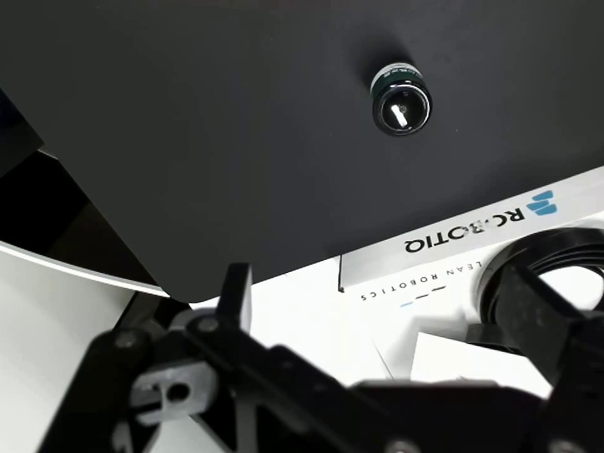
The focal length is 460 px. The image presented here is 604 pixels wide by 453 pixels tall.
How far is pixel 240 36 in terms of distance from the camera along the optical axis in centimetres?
58.3

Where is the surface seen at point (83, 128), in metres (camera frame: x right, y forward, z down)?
(-0.320, 0.672, -0.145)

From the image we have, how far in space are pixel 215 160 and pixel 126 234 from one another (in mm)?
222

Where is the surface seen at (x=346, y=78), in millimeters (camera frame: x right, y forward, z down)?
(57, 601, -191)

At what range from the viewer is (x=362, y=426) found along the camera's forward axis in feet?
0.242

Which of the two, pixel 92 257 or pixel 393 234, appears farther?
pixel 92 257

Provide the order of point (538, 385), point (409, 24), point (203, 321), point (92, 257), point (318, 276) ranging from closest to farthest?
point (203, 321) → point (409, 24) → point (538, 385) → point (318, 276) → point (92, 257)

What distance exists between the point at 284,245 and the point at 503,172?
0.344 m

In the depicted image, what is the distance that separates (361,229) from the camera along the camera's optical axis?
0.724 meters

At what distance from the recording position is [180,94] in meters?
0.632

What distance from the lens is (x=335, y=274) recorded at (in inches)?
30.27

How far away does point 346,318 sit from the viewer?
80.3 centimetres

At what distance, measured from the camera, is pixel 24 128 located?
118.3 centimetres

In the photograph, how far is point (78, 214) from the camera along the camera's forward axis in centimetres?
137.7

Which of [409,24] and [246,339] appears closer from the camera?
[246,339]

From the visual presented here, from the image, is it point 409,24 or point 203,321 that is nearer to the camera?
point 203,321

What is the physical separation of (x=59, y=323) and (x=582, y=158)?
1.324 meters

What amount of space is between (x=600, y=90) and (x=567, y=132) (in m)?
0.060

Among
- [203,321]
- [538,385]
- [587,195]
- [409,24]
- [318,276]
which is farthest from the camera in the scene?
[318,276]

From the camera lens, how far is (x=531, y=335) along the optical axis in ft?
0.462

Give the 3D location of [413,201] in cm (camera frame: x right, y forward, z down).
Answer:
(16.5, 68.9, -3.7)

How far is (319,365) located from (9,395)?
830 mm

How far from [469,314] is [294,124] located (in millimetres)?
379
